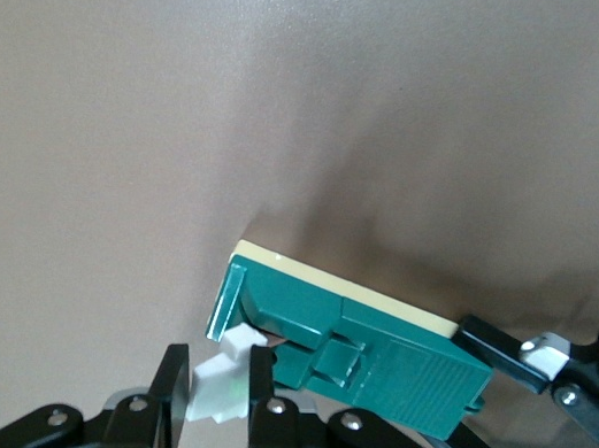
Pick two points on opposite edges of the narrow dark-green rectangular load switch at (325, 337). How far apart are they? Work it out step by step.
True size ≈ 11.9 cm
Opposite edges: (218, 295), (481, 398)
Size in pixels = √((481 − 218)² + (398 − 295)²) = 282 px
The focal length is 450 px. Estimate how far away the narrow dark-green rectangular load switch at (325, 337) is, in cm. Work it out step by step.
Depth = focal length × true size / size in pixels = 450 × 11.9 / 282 = 19.0 cm
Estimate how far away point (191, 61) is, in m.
0.190
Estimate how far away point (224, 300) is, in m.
0.195
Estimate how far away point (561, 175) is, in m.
0.175
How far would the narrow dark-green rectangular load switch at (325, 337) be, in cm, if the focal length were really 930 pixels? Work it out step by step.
Depth = focal length × true size / size in pixels = 930 × 11.9 / 282 = 39.2 cm
